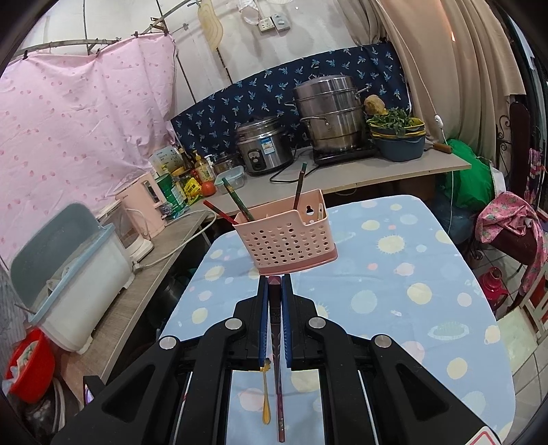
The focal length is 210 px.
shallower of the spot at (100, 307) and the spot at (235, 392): spot at (235, 392)
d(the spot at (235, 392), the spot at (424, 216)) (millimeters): 565
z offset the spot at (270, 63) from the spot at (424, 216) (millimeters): 546
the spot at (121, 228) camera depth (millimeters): 768
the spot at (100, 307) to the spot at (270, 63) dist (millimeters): 1420
